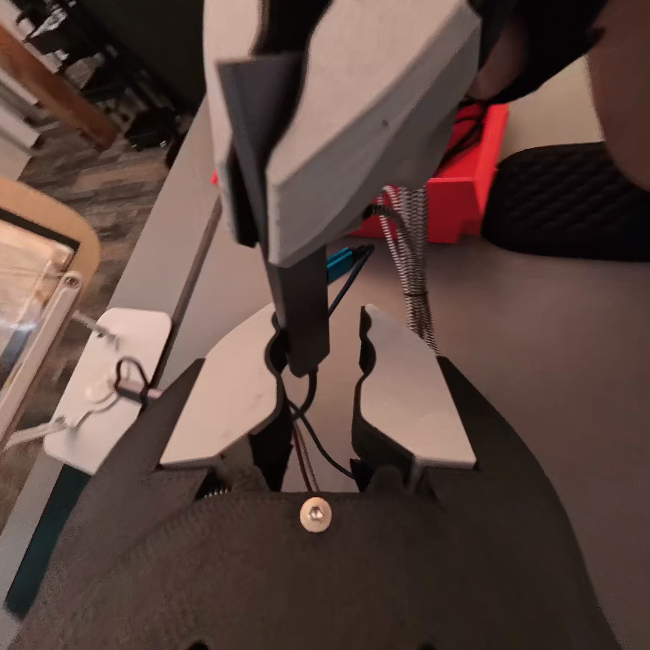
| 3D distance between the surface at (x=38, y=172) and the surface at (x=609, y=499) | 4.220m |
| distance between the surface at (x=164, y=263) and the surface at (x=393, y=450) | 0.507m |
| depth to the surface at (x=102, y=5) | 0.562m |
| camera range gap the surface at (x=164, y=263) over the surface at (x=393, y=450) | 0.395m |
